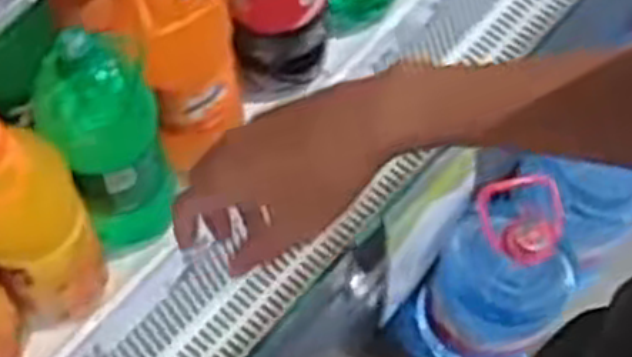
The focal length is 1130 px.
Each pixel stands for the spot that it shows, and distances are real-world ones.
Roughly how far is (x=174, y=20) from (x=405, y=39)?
400mm

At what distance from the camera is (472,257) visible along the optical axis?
1296 millimetres

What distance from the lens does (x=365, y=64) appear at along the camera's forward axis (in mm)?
1280

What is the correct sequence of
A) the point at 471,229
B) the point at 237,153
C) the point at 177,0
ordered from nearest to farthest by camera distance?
the point at 237,153 → the point at 177,0 → the point at 471,229

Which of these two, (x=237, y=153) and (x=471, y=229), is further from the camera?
(x=471, y=229)

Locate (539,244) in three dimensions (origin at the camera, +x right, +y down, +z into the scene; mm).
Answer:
(242, 72, 1230)

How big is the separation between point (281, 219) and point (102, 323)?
22.35 inches

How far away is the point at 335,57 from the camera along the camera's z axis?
1268 millimetres

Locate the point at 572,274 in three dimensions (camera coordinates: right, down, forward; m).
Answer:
(0.297, 0.112, 1.320)

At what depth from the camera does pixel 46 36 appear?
3.380ft

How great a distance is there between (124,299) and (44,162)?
0.264 metres

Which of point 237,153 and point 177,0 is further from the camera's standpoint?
point 177,0

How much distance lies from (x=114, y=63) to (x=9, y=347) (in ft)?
1.022

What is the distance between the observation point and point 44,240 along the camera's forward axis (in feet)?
3.203

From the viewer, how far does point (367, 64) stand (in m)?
1.282

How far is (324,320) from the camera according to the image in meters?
1.250

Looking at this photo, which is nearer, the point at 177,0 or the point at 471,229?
the point at 177,0

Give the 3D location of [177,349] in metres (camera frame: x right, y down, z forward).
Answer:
(-0.151, 0.185, 1.222)

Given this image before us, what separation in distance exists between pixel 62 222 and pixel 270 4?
0.945 ft

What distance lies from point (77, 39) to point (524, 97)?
1.477 ft

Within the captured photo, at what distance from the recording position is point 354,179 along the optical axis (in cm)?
58.5

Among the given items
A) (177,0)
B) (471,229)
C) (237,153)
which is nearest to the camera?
(237,153)

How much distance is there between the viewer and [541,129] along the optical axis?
1.848ft
